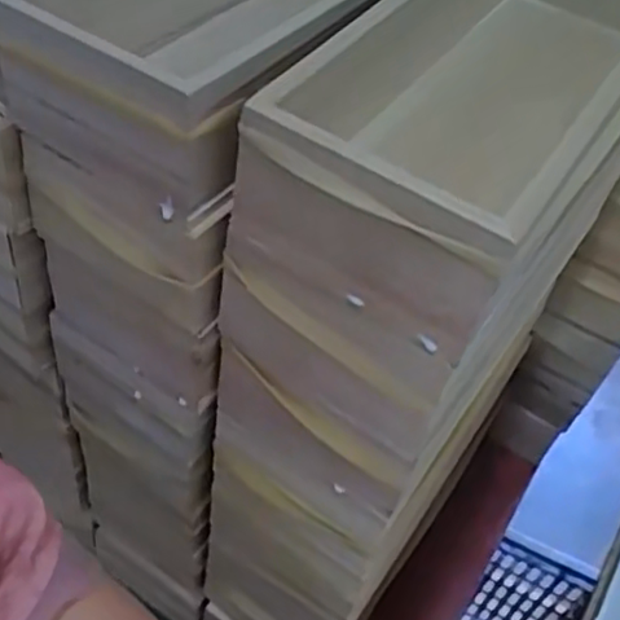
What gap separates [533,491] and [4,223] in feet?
4.082

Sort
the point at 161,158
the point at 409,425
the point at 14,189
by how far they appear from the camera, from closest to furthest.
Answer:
the point at 161,158 < the point at 409,425 < the point at 14,189

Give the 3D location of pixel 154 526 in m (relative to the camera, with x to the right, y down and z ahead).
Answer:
(-0.107, 0.148, 0.536)

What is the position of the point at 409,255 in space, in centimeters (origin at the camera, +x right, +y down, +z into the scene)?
(3.1, -1.7, 24.7)

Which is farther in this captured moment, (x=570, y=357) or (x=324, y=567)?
(x=570, y=357)

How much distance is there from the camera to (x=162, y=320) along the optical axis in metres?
0.347

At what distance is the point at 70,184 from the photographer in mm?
317

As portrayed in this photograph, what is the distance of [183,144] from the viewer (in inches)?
10.39

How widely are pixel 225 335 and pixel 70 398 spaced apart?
0.616ft

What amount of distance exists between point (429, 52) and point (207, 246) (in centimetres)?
15.8

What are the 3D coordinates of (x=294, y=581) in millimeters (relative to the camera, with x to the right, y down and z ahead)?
(-10, 161, 469)

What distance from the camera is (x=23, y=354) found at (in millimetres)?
445

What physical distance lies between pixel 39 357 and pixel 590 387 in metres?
0.462

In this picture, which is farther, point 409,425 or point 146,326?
point 146,326

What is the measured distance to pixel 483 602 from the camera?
1038 mm

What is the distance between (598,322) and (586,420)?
81.9 centimetres

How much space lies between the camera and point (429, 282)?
0.252 m

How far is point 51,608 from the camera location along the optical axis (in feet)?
0.913

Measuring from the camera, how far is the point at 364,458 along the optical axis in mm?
340

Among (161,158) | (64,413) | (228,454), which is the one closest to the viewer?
(161,158)

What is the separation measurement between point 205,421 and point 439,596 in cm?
34.4

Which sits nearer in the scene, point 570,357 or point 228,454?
point 228,454

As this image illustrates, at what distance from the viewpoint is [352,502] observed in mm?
370
